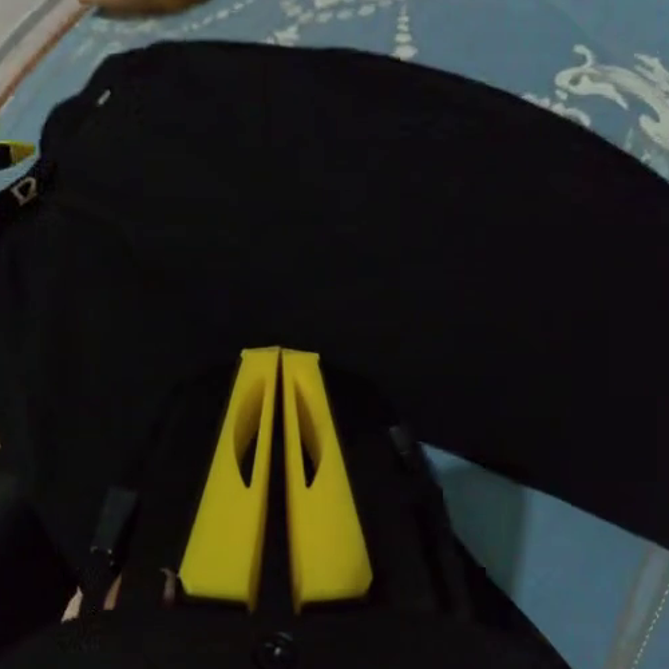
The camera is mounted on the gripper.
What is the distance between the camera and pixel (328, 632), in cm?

4.4

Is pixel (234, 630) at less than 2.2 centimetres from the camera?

no

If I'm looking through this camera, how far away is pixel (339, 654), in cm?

4.1

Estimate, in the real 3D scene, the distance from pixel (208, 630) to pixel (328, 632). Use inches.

0.7

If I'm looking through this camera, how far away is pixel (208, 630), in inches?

1.6

